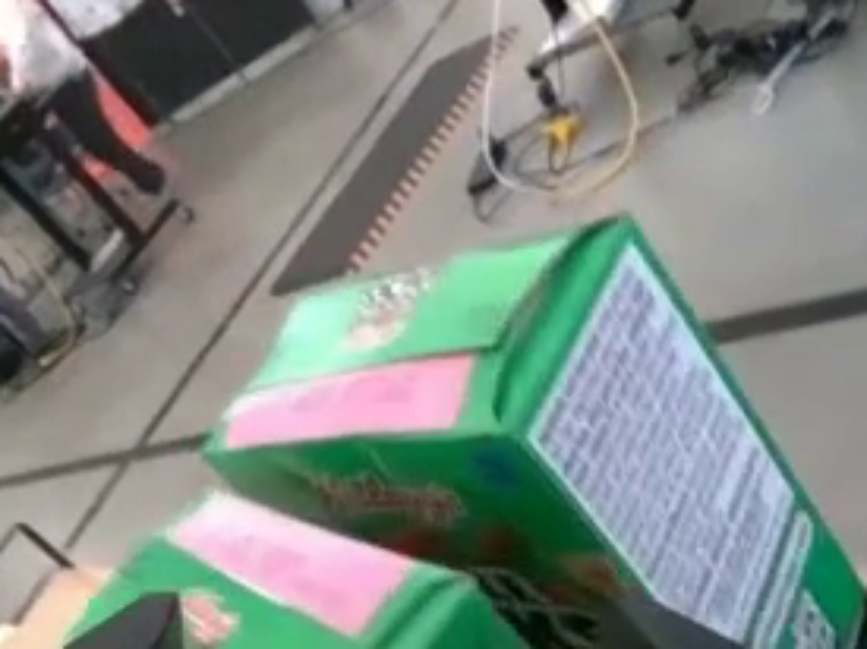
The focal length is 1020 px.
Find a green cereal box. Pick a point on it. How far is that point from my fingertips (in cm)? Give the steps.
Where the fingertips would meet: at (402, 640), depth: about 10.9 cm
Green cereal box: at (496, 417), depth: about 13.1 cm
Ahead = object depth - fingertip depth = 13.1 - 10.9 = 2.2 cm
Right of the fingertips: about 1.4 cm
Down from the fingertips: about -2.5 cm
Distance = sqrt(ahead^2 + right^2 + down^2) = sqrt(2.2^2 + 1.4^2 + (-2.5)^2) = 3.6 cm
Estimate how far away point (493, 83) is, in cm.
358.5
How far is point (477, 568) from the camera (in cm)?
15.8
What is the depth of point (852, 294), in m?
1.805
